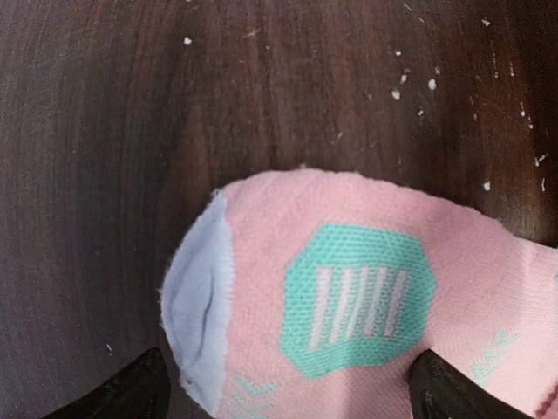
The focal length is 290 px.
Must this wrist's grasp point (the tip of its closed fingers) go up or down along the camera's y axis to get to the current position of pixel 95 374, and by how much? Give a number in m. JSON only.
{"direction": "down", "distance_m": 0.023}

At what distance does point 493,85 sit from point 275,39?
8.4 centimetres

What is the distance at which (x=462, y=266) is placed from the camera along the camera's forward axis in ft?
0.282

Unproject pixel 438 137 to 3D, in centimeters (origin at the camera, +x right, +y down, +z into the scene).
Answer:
(5.2, -2.7, 8.9)

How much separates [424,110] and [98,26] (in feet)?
0.470

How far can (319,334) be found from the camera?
0.089 m

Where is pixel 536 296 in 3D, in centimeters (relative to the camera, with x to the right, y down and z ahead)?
(9.9, 3.1, 8.4)

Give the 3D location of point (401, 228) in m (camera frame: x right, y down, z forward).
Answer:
(0.036, 0.003, 0.088)

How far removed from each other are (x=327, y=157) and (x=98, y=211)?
90 millimetres

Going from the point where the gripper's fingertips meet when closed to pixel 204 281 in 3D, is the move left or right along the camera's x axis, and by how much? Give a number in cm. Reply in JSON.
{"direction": "left", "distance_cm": 2.7}

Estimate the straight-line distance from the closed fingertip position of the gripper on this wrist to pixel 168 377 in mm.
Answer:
48

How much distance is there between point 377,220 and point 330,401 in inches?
2.62

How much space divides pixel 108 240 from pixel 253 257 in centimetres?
6.2

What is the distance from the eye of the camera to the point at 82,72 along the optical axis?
0.098 metres

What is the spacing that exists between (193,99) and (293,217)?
0.180 ft

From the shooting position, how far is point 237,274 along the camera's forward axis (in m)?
0.088

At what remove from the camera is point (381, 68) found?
8.9cm

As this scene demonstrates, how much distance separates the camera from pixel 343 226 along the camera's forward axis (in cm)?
8.8

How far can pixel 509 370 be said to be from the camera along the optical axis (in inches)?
3.39

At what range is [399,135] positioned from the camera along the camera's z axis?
3.54 inches

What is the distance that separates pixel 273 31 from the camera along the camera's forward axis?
0.091 metres

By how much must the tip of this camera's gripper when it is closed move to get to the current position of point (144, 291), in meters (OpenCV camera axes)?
(-0.056, -0.025, 0.008)
